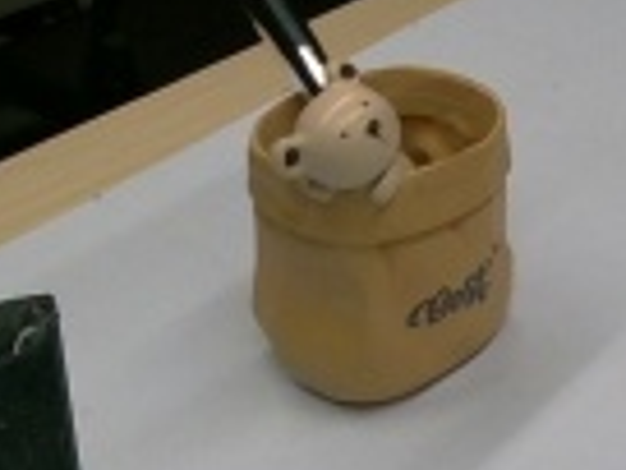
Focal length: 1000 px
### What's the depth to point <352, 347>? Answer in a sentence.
From the viewpoint of this photo, point <352, 347> is 0.295 meters away.

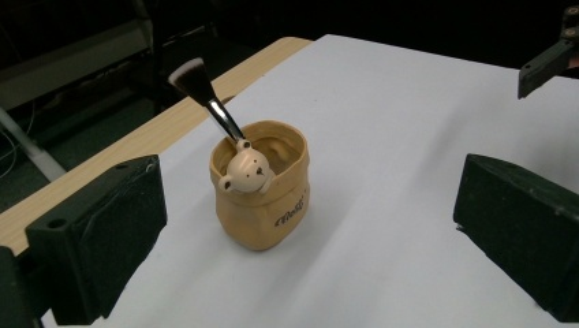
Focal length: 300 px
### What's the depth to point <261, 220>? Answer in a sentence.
From the viewpoint of this photo, point <261, 220> is 0.223 meters away.

